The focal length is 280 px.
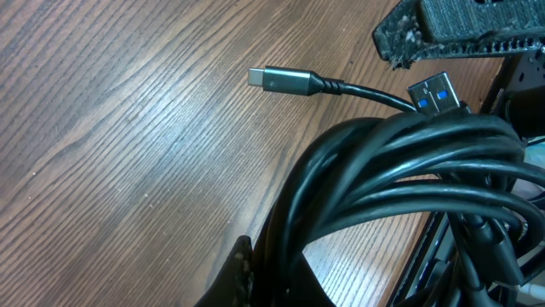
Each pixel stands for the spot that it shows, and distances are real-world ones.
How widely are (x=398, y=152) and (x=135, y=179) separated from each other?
0.230m

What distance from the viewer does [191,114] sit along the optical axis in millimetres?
268

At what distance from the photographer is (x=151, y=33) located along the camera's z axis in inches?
10.38

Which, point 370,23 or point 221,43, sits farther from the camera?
point 370,23

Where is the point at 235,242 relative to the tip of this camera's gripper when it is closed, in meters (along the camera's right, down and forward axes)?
(-0.036, 0.052, 0.174)

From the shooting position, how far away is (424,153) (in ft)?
0.284

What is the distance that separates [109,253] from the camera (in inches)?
9.29

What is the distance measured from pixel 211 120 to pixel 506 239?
9.24 inches

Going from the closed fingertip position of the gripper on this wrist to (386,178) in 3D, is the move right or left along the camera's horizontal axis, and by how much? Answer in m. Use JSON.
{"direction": "right", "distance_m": 0.035}

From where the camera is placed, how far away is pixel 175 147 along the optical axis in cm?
26.1

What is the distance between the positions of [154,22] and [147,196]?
166 millimetres

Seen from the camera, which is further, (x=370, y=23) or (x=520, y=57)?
(x=520, y=57)

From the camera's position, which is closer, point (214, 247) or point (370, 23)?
point (214, 247)

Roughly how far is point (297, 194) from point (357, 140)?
2.5cm

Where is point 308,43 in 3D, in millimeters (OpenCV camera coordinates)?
(40, -127, 315)

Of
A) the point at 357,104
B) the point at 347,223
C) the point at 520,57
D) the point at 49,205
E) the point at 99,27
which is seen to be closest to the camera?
the point at 347,223

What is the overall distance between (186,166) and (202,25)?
5.67 inches

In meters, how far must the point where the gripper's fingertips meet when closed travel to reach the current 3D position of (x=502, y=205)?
0.086

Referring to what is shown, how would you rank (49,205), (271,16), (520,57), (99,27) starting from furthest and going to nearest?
1. (520,57)
2. (271,16)
3. (99,27)
4. (49,205)

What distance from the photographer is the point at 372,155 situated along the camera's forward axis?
0.270 ft

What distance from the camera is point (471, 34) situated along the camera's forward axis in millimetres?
86

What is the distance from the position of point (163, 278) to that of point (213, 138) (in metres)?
0.135

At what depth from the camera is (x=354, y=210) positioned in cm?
8.4

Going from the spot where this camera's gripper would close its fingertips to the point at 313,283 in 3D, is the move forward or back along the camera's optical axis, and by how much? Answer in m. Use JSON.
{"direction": "back", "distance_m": 0.032}

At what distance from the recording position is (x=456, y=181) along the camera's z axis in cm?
9.6

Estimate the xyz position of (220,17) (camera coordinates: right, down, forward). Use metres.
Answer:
(-0.055, -0.142, 0.286)

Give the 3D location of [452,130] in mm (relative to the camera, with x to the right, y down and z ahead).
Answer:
(57, -8, 88)
